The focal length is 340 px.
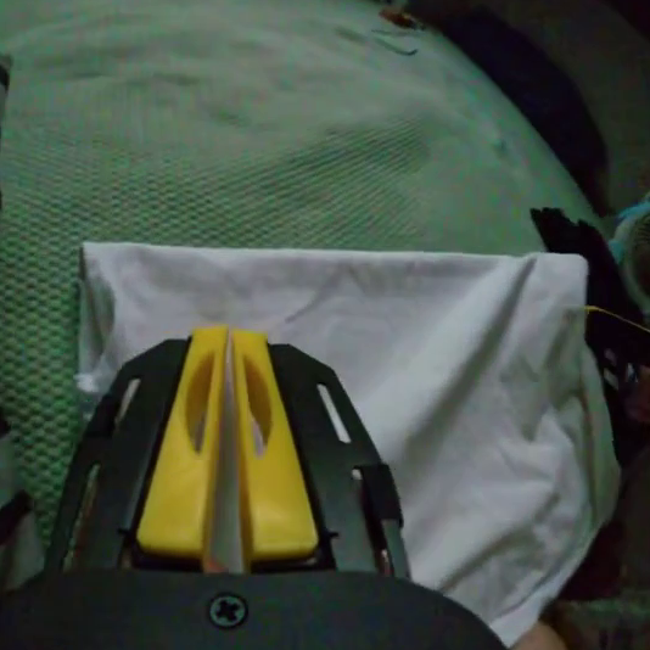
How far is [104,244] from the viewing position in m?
0.203

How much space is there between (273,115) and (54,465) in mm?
412

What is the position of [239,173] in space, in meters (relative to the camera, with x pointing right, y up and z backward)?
(-0.074, 0.144, -0.300)

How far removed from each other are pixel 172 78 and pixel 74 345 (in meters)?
0.343

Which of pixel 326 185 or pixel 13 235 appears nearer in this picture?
pixel 13 235

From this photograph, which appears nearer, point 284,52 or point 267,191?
point 267,191

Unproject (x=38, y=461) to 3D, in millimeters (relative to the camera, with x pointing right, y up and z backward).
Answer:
(-179, -87, -155)

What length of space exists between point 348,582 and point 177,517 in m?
0.036

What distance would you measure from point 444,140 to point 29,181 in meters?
0.627

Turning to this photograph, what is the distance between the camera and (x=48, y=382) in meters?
0.174

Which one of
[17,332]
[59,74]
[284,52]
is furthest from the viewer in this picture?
[284,52]

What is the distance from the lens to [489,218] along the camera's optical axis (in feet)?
1.704

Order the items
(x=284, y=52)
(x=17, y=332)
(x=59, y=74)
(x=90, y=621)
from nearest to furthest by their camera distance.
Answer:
1. (x=90, y=621)
2. (x=17, y=332)
3. (x=59, y=74)
4. (x=284, y=52)

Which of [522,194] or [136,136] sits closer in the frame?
[136,136]

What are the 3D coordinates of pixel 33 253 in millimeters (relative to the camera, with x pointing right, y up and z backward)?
(-214, 61, -193)

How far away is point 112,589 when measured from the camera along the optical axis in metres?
0.038

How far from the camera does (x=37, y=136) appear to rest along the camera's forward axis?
0.734ft

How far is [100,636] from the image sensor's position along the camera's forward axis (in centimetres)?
3.1

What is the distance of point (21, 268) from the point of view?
0.184 metres

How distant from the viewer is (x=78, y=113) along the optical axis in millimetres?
254

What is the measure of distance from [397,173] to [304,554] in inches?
18.46

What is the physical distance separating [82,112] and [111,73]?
90 millimetres

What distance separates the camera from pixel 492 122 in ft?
2.812
